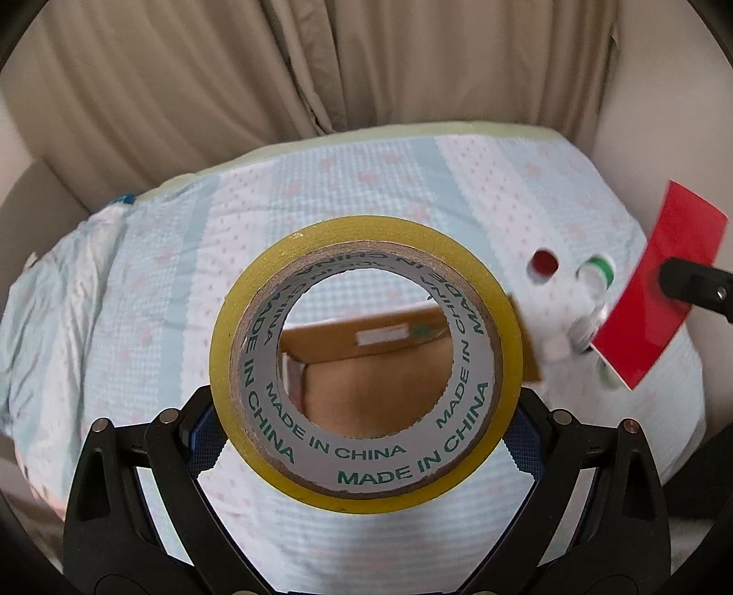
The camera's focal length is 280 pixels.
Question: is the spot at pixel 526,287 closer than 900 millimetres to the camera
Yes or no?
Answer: yes

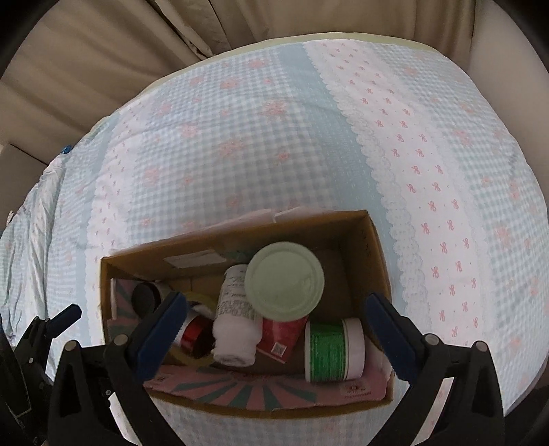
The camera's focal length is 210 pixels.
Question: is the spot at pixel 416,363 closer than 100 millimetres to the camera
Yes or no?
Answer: yes

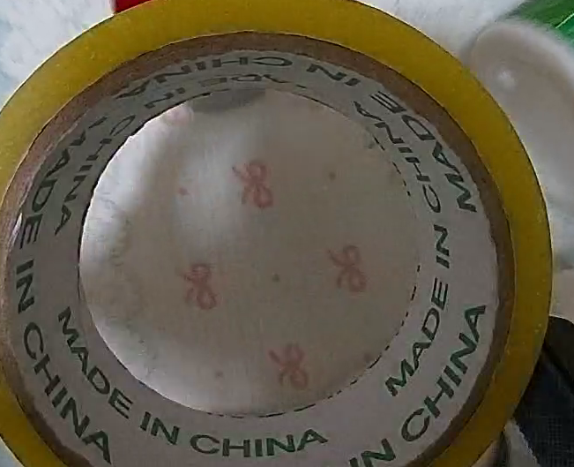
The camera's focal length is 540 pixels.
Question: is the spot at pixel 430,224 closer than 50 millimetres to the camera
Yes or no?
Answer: no

